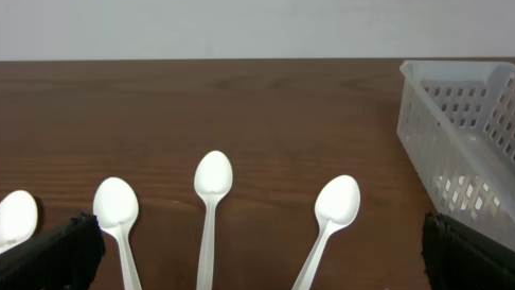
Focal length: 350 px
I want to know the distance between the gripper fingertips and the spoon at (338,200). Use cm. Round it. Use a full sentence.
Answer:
From the fingertips, the distance to the spoon at (338,200) comes to 24 centimetres.
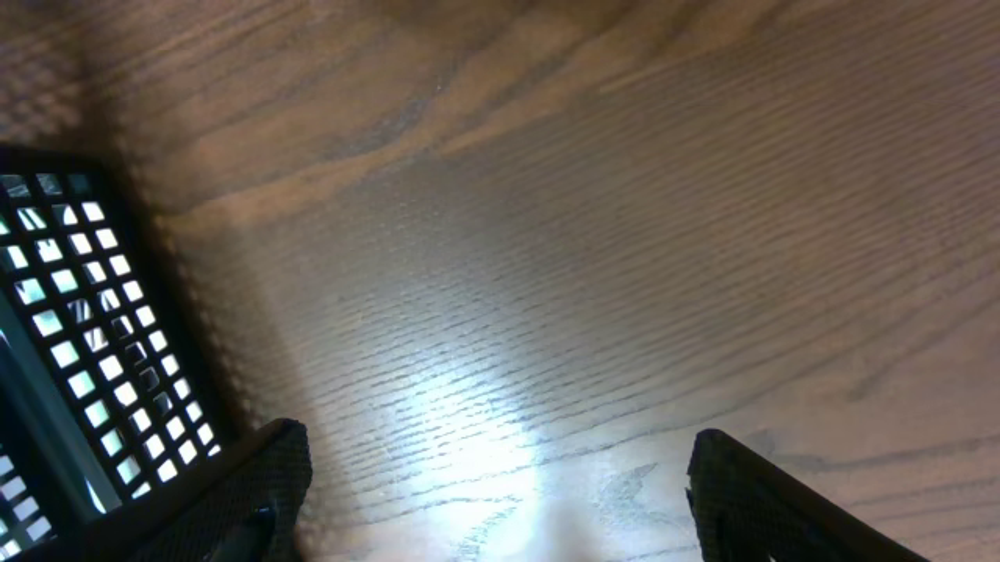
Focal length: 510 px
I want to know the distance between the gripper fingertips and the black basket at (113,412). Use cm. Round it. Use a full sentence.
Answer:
From the fingertips, the distance to the black basket at (113,412) comes to 17 centimetres.
